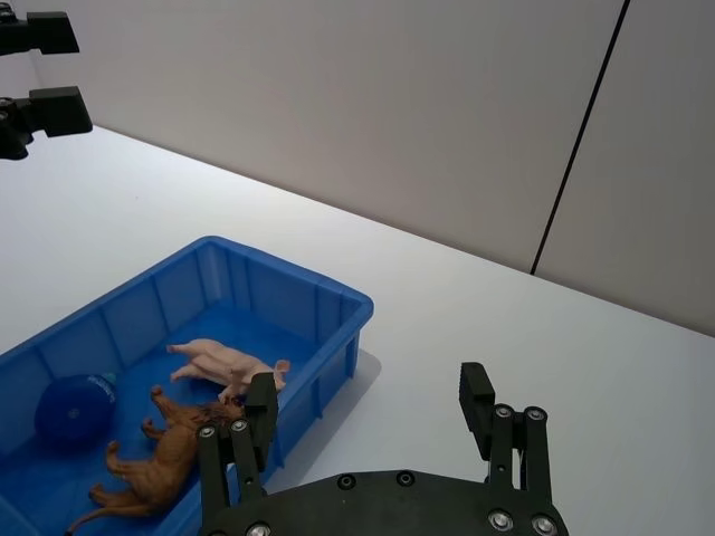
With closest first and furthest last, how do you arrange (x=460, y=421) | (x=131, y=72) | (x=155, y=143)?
1. (x=460, y=421)
2. (x=131, y=72)
3. (x=155, y=143)

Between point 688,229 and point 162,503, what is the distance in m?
0.478

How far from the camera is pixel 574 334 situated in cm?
42.4

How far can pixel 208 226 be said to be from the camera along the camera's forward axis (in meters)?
0.549

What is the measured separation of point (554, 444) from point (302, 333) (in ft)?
0.726

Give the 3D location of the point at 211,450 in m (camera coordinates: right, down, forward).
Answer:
(-0.045, 0.057, 0.137)

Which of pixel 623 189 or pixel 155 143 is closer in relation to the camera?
pixel 623 189

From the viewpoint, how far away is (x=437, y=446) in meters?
0.327

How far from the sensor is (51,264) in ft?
1.580

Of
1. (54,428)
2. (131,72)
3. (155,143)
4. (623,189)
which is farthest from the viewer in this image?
(155,143)

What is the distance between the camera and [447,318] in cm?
43.6

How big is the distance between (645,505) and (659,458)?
0.147 ft

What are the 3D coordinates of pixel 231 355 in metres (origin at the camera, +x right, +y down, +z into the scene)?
(-0.096, 0.068, 0.341)

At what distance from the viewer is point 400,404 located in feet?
1.157

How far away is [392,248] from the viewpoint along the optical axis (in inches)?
20.74

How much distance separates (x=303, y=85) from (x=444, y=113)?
0.187 m

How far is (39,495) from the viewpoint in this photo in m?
0.274

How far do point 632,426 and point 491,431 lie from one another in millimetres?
280

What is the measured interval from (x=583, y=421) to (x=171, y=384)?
0.330 m

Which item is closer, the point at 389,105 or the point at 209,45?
the point at 389,105

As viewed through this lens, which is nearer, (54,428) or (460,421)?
(54,428)

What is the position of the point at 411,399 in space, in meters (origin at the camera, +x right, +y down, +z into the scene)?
(0.046, 0.106, 0.358)

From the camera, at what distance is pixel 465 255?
522mm
